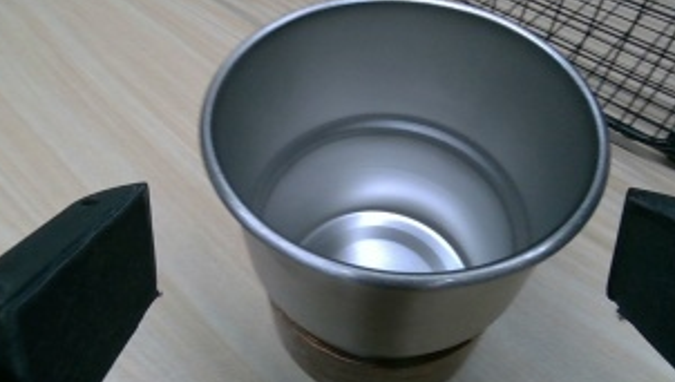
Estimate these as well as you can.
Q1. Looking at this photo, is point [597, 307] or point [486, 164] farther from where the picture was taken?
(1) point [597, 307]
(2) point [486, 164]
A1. 1

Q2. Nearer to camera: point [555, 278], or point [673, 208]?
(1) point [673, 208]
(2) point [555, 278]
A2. 1

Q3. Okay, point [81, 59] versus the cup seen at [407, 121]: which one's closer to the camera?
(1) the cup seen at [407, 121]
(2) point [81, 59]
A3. 1

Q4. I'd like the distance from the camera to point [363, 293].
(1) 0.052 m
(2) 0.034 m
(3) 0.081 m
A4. 3

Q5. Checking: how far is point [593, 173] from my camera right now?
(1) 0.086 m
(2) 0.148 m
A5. 1

